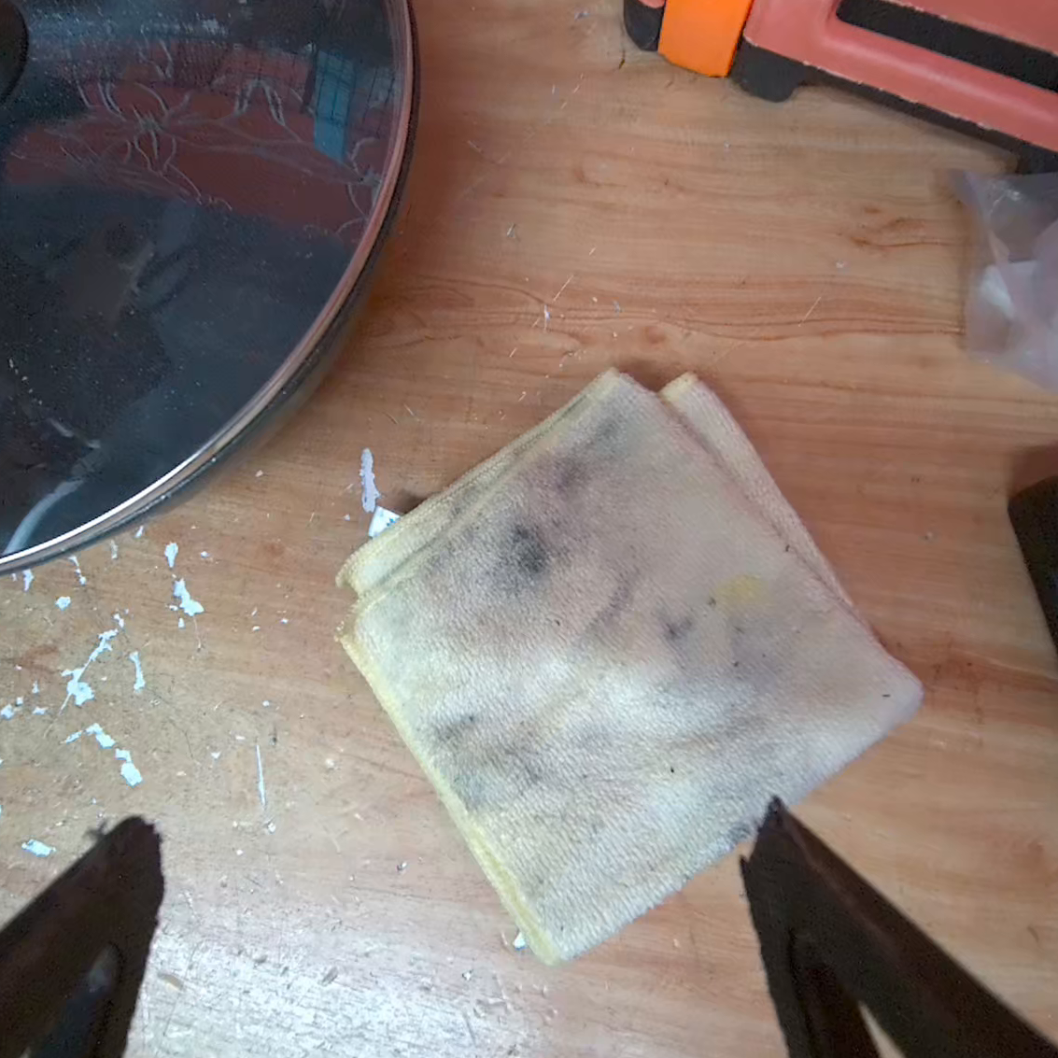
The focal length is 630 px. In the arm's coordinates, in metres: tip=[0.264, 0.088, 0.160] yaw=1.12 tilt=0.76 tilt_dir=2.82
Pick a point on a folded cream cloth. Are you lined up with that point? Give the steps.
Folded cream cloth: pixel (621, 663)
Spot straight below the gripper: (506, 758)
Error right in the image ~ 0.043 m
Error up in the image ~ 0.032 m
Image right, in the arm's axes = (cos(yaw), sin(yaw)) = (cos(1.12), sin(1.12)) = (0.436, 0.900)
Image up, in the arm's axes = (-sin(yaw), cos(yaw)) = (-0.900, 0.436)
Move = error right * image right + error up * image up = 0.043 * (0.436, 0.900) + 0.032 * (-0.900, 0.436) = (-0.010, 0.053) m
Target = tip + move = (0.264, 0.088) + (-0.010, 0.053) = (0.254, 0.141) m
Length of the move = sqrt((-0.010)**2 + 0.053**2) = 0.054 m
Lined up (within 0.02 m)? 0.054 >= 0.02, so no
